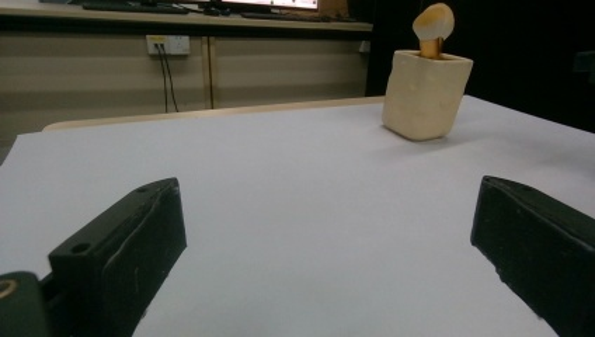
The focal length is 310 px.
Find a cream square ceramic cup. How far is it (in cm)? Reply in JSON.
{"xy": [427, 80], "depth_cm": 37.8}
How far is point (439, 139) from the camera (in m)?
0.437
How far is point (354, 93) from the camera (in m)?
1.912
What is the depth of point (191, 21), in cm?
107.3
